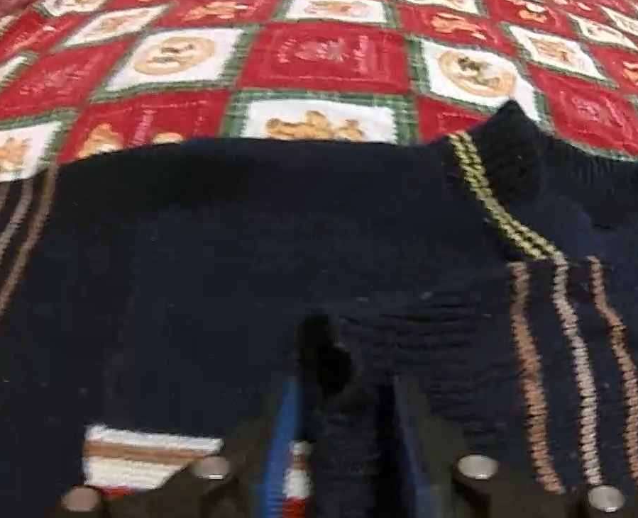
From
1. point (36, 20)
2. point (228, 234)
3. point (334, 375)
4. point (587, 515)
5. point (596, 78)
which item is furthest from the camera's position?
point (36, 20)

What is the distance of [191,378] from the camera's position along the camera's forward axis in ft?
0.405

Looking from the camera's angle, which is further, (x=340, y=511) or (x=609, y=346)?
(x=609, y=346)

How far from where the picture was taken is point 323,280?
144 millimetres

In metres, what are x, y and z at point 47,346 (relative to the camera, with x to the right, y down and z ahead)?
(-0.096, 0.029, 0.129)

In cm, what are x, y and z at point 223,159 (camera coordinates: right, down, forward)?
(-3.8, -4.0, 16.7)

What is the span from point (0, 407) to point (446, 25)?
0.368m

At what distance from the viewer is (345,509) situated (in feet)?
0.331

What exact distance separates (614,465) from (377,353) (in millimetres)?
89

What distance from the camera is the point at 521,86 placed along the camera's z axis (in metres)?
0.249

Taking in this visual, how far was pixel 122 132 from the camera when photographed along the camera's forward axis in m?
0.207

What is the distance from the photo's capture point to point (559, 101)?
0.823 ft

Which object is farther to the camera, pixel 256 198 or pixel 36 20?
pixel 36 20

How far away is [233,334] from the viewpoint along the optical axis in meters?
0.133

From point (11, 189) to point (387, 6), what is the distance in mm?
312

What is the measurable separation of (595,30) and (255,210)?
17.29 inches

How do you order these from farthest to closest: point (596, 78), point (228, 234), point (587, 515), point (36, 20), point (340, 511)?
point (36, 20) > point (596, 78) > point (228, 234) > point (340, 511) > point (587, 515)

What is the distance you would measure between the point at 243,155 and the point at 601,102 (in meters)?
0.271

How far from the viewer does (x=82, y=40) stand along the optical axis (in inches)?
11.55

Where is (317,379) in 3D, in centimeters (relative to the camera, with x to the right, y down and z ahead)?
(-0.1, 3.5, 12.4)

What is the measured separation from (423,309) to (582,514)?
0.083 metres

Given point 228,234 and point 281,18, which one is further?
point 281,18

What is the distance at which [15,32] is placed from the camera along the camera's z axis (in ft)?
1.037
